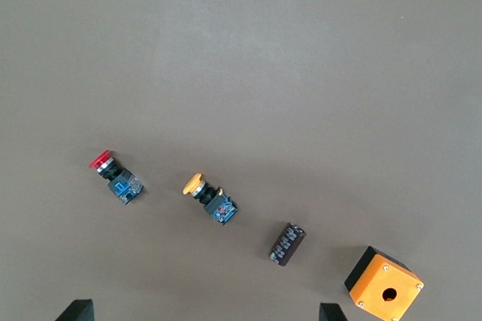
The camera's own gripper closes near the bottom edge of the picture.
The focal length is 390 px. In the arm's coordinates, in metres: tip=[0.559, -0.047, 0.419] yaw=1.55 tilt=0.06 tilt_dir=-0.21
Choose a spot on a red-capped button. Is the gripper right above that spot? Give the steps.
Red-capped button: pixel (116, 179)
Spot straight below the gripper: (228, 163)
Error right in the picture ~ -0.160 m
Error up in the picture ~ -0.016 m
Picture right, in the arm's axes = (cos(yaw), sin(yaw)) = (cos(1.55), sin(1.55)) = (0.021, 1.000)
Picture up, in the arm's axes = (-sin(yaw), cos(yaw)) = (-1.000, 0.021)
Move = error right * picture right + error up * picture up = -0.160 * (0.021, 1.000) + (-0.016) * (-1.000, 0.021) = (0.013, -0.160) m
Target = tip + move = (0.559, -0.047) + (0.013, -0.160) = (0.572, -0.207) m
Length of the move = sqrt(0.013**2 + (-0.160)**2) = 0.161 m
Lined up (within 0.02 m)? 0.161 >= 0.02, so no
